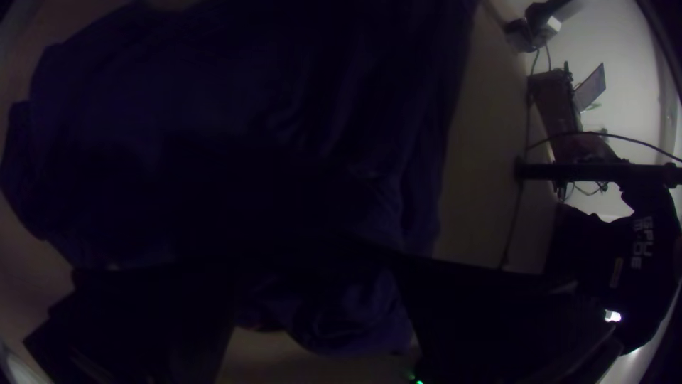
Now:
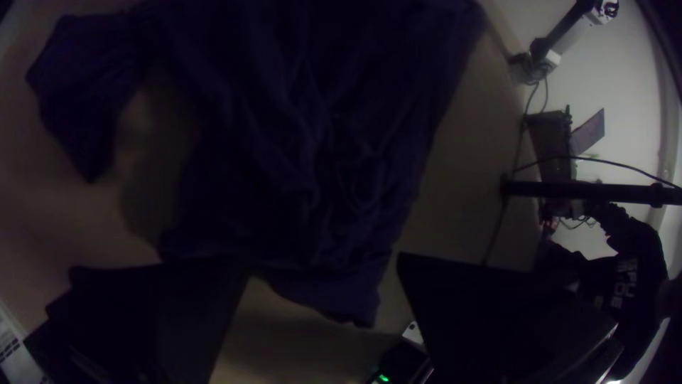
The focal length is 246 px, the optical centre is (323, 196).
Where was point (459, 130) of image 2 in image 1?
[469, 126]
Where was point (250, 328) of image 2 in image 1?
[291, 372]
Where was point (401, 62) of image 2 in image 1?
[402, 71]
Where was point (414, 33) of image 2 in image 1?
[410, 28]
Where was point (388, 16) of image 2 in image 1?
[378, 14]
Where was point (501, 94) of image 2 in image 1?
[505, 70]
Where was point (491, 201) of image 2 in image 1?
[507, 190]
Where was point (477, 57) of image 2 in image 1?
[475, 36]
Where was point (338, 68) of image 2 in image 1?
[334, 103]
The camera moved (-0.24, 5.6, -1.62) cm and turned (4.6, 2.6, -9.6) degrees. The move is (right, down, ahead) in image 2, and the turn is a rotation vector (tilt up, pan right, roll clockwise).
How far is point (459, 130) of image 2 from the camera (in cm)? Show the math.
In image 1: (469, 126)
Lens distortion: too large to triangulate
Depth by eye ≈ 29.8 cm
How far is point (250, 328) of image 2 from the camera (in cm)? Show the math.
In image 1: (291, 372)
Lens distortion: too large to triangulate
Depth by eye ≈ 18.7 cm
